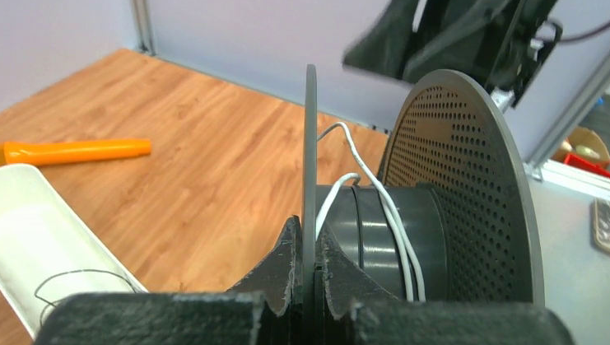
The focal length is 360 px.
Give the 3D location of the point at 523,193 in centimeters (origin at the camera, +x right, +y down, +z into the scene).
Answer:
(6.4, 0.6, 10.2)

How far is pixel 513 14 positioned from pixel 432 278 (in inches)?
8.57

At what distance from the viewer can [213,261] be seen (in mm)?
517

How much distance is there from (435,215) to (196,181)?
20.86 inches

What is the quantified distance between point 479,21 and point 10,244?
61.3 cm

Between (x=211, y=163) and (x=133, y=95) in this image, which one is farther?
(x=133, y=95)

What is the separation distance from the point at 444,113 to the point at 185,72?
83.5cm

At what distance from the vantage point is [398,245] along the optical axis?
15.2 centimetres

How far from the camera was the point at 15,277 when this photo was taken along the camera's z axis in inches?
17.93

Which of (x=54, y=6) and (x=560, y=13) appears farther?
(x=54, y=6)

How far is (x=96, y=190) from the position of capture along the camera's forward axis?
1.900 feet

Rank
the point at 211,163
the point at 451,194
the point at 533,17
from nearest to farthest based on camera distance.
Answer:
the point at 451,194 → the point at 533,17 → the point at 211,163

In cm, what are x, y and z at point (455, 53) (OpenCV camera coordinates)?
(11.0, -8.7, 26.0)

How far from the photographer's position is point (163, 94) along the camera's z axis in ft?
2.62

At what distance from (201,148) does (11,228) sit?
311 mm

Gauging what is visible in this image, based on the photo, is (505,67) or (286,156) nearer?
(505,67)

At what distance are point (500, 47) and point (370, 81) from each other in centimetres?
58.6

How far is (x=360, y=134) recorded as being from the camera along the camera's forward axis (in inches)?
31.42

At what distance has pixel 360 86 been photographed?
33.88 inches

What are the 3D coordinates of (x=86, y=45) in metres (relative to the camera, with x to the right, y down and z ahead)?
(-0.493, -0.285, 0.815)

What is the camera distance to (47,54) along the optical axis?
0.73 m

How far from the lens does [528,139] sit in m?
0.78

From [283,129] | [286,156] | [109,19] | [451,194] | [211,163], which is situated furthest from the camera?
[109,19]
